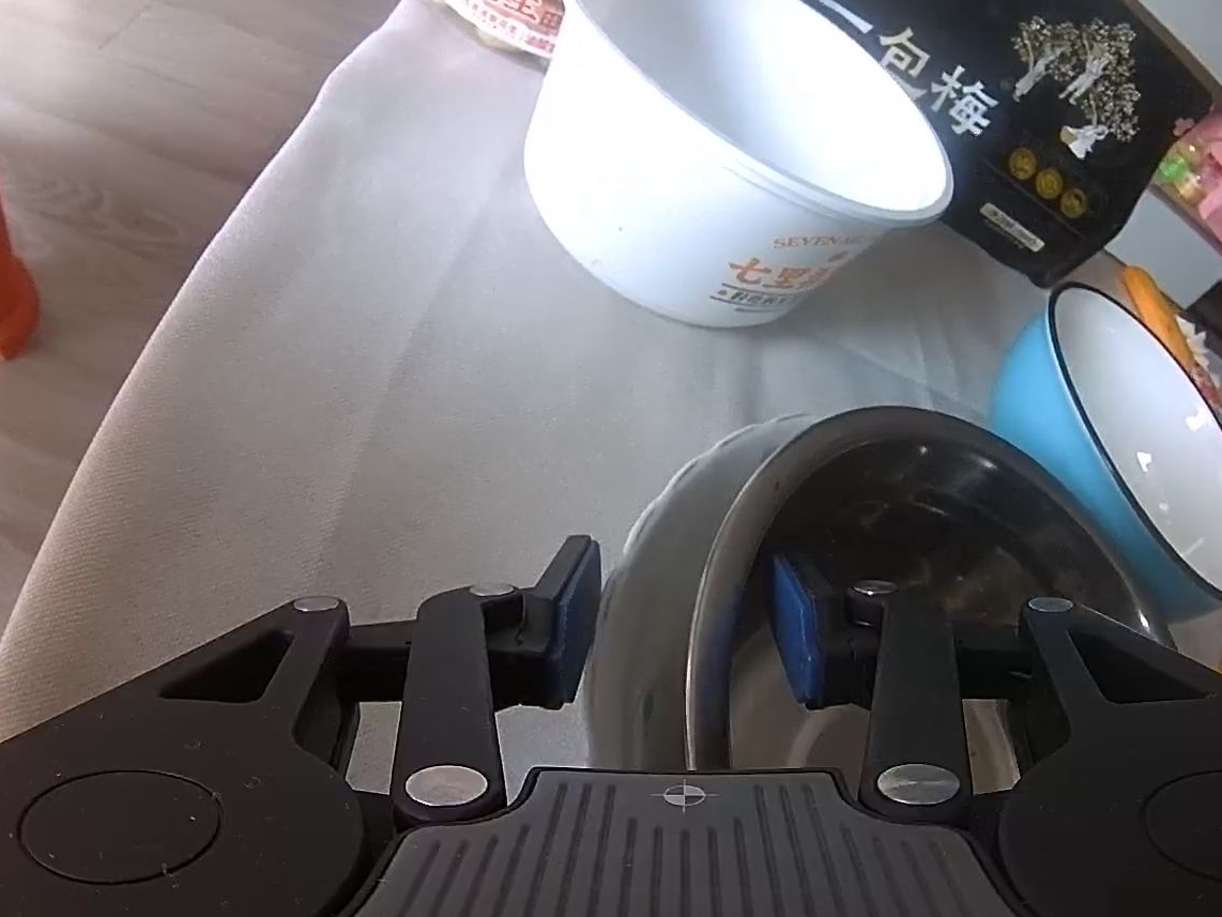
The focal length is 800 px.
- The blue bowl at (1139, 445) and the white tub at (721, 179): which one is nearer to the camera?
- The white tub
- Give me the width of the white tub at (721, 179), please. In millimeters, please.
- 111 millimeters
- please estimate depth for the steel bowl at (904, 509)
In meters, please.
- 0.203 meters
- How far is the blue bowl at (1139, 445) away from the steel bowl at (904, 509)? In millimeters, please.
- 181 millimeters
